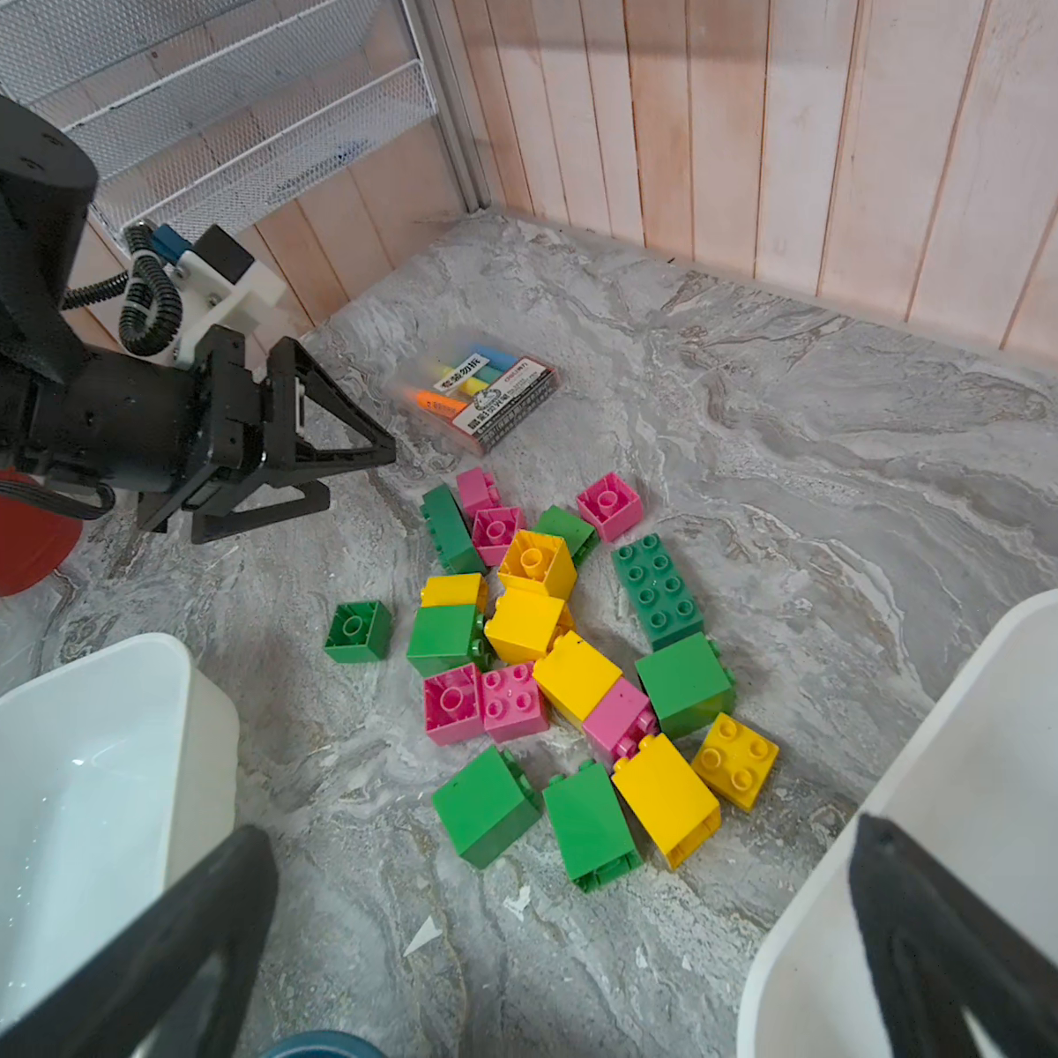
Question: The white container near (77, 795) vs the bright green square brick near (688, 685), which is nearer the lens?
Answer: the bright green square brick

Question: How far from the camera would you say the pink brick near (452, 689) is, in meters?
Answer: 0.335 m

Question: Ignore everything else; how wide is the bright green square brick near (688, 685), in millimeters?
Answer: 40 mm

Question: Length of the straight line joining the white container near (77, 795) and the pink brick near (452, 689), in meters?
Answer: 0.260 m

